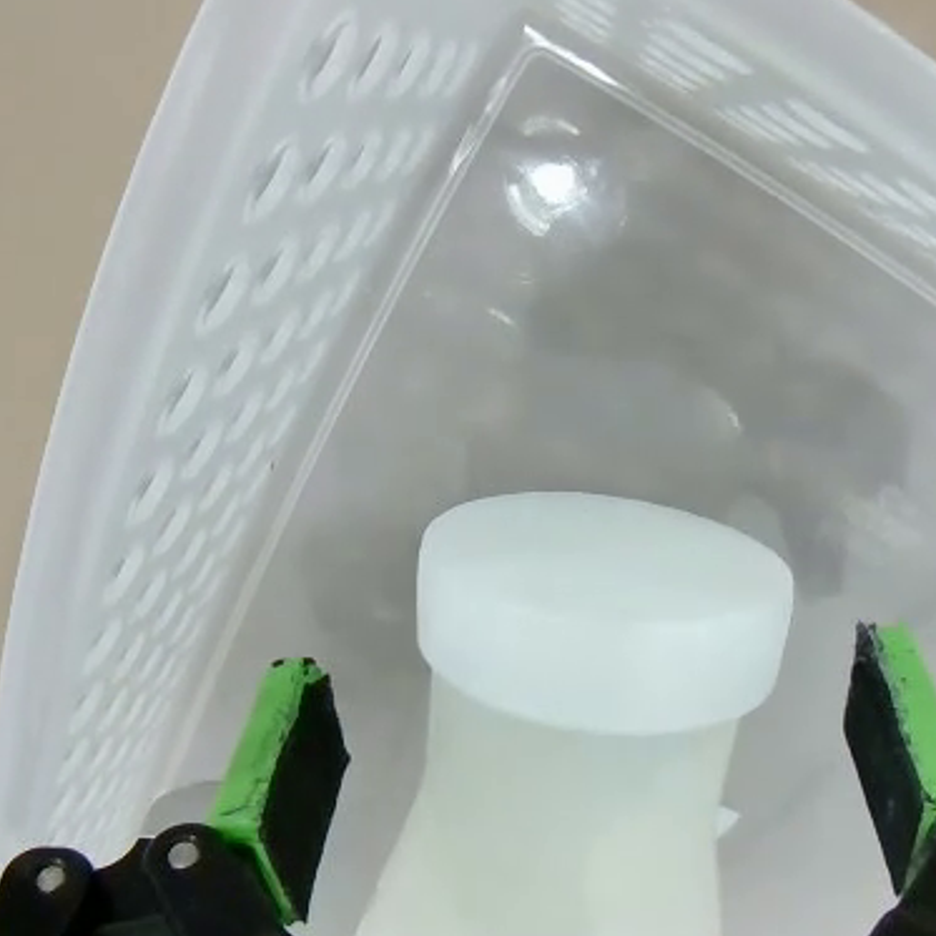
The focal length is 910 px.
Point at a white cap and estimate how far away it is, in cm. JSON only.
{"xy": [590, 613], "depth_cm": 11.0}
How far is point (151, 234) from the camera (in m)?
0.068
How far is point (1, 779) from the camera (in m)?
0.098
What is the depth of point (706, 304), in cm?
13.8
